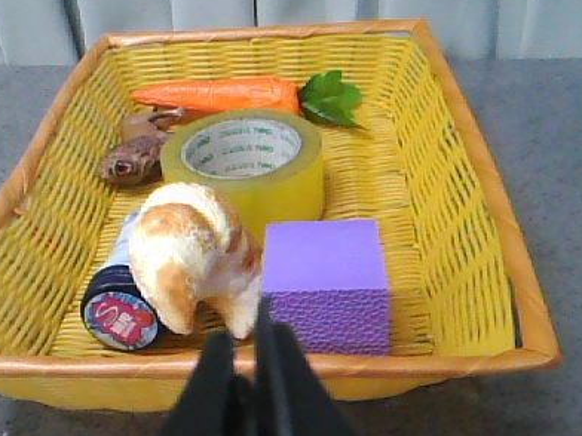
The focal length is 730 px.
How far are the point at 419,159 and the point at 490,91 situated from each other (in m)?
0.200

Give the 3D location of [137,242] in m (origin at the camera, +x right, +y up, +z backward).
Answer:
(-0.075, -0.012, -0.354)

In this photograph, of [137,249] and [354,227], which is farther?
[354,227]

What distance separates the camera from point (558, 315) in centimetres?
43.7

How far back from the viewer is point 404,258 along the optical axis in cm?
47.0

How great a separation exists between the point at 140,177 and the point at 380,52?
0.788 feet

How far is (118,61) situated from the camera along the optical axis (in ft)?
1.988

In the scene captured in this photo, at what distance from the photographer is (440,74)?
0.541m

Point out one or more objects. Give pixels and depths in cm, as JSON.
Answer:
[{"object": "red label", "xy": [125, 312], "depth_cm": 38.0}, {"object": "yellow basket", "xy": [458, 249], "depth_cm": 42.3}, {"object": "carrot", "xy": [220, 94], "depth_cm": 58.7}, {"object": "tape", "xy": [242, 162], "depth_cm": 52.4}, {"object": "purple block", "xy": [324, 281], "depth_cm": 35.1}]

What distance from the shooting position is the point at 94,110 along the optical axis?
1.828 feet

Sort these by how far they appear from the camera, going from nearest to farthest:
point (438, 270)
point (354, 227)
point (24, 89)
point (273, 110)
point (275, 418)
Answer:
point (275, 418)
point (354, 227)
point (438, 270)
point (273, 110)
point (24, 89)

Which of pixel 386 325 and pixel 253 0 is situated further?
pixel 253 0

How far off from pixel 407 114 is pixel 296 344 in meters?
0.489

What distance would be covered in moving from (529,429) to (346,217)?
186 mm

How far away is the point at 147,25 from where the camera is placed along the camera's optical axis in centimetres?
75.4

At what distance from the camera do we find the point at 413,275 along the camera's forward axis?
17.93 inches

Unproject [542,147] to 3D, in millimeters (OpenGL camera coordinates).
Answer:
(199, 56, -598)

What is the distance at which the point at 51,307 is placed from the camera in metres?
0.422
